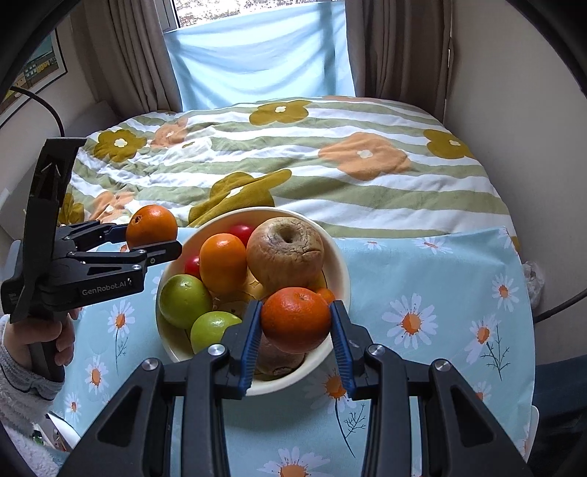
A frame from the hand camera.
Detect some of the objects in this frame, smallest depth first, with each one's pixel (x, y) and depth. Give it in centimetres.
1. brown wrinkled apple: [271, 361]; 16.2 cm
2. green lime: [208, 329]; 16.4 cm
3. brown wrinkled apple: [282, 252]; 18.1 cm
4. green lime: [184, 298]; 18.4 cm
5. cream bowl: [176, 342]; 18.8 cm
6. red tomato: [192, 266]; 22.9 cm
7. red tomato: [243, 232]; 24.9 cm
8. striped floral bedding: [356, 167]; 58.8 cm

